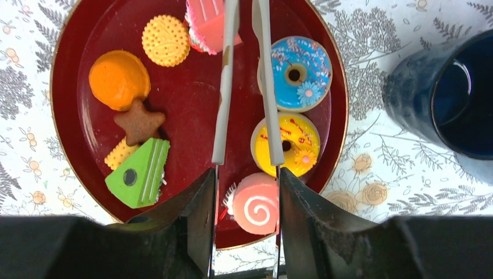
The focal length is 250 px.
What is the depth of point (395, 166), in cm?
26.9
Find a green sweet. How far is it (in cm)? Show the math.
Pixel: (134, 181)
Opposite edges: (130, 156), (159, 188)
Apparent size = √((159 − 130)² + (188 − 156)²) = 43 px
True size ≈ 4.5 cm
Depth = focal length × true size / apparent size = 250 × 4.5 / 43 = 26.2 cm
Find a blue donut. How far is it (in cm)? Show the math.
Pixel: (300, 56)
Opposite edges: (298, 36), (306, 110)
Apparent size = √((306 − 298)² + (110 − 36)²) = 74 px
True size ≈ 6.6 cm
Depth = focal length × true size / apparent size = 250 × 6.6 / 74 = 22.3 cm
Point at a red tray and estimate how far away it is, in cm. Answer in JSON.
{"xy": [107, 22], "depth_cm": 25.3}
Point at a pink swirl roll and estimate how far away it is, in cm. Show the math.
Pixel: (256, 200)
Opposite edges: (255, 173), (255, 233)
Apparent size = 233 − 173 = 60 px
True size ≈ 6.2 cm
Depth = focal length × true size / apparent size = 250 × 6.2 / 60 = 25.8 cm
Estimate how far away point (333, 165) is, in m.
0.246
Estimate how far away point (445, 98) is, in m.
0.244
